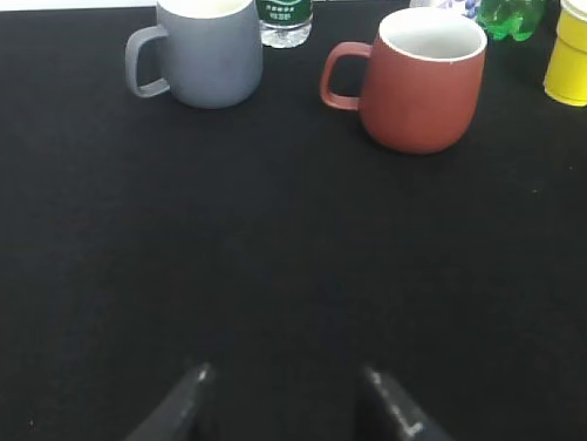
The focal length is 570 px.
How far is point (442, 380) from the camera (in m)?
0.318
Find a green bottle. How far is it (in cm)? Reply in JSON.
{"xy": [507, 14], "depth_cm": 56.1}
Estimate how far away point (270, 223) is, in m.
0.398
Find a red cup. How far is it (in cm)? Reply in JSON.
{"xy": [416, 103], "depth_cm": 41.5}
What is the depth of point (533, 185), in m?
0.426
